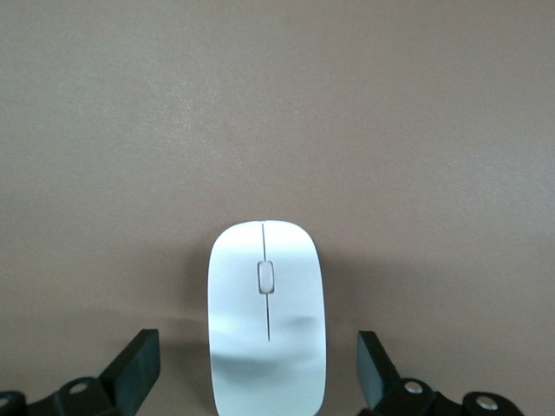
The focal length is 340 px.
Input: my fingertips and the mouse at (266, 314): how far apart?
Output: 1.2 centimetres
